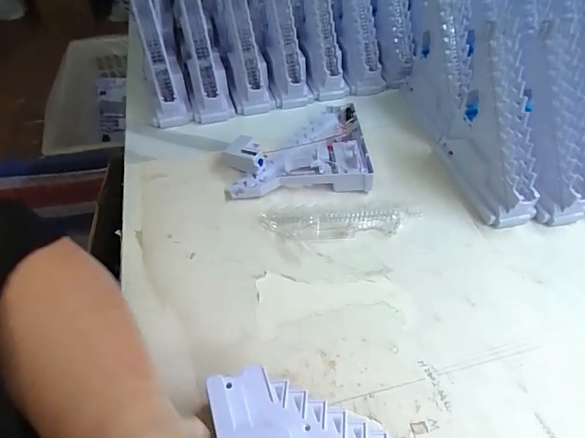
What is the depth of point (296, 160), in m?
0.470
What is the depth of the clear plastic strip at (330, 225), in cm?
43.4
